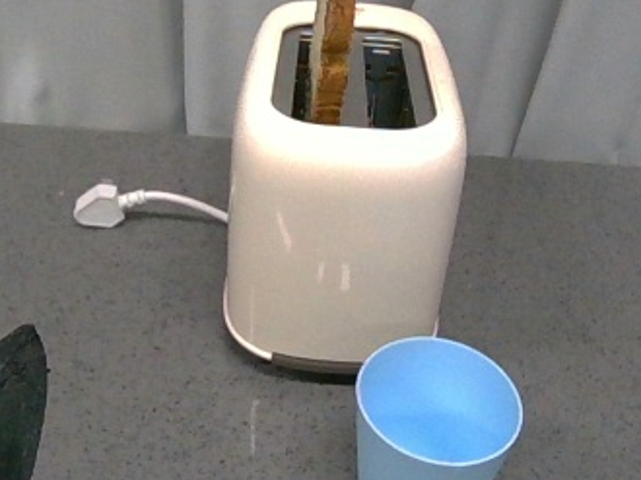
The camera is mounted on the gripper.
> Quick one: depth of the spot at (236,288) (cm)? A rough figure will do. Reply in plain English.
The spot at (236,288) has a depth from the camera of 46 cm.
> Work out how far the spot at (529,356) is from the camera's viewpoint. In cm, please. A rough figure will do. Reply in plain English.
Relative to the camera, the spot at (529,356) sits at a depth of 51 cm.
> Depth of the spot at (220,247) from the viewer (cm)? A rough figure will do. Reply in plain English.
The spot at (220,247) sits 58 cm from the camera.
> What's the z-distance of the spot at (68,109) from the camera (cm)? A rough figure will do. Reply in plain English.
The estimated depth of the spot at (68,109) from the camera is 72 cm.
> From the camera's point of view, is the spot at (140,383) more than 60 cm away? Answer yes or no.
No
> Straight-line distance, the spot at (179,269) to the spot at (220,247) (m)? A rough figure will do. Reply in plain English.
A string stretched from the spot at (179,269) to the spot at (220,247) would measure 0.04 m.
